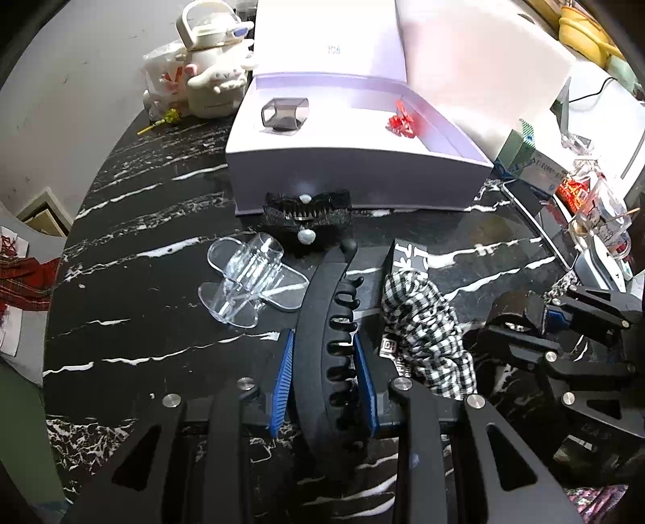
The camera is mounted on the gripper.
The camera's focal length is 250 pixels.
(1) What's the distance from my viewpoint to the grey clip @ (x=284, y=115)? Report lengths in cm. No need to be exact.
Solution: 23 centimeters.
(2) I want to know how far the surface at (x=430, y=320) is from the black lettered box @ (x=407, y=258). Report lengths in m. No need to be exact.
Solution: 0.06 meters.
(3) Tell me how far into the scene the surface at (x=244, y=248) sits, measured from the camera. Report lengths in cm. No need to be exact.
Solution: 14 centimeters.
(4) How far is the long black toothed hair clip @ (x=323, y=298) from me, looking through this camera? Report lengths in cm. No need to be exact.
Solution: 12 centimeters.
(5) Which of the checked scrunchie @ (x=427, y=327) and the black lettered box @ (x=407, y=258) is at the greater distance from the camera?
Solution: The black lettered box.
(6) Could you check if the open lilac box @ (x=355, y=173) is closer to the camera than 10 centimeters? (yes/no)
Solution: No.
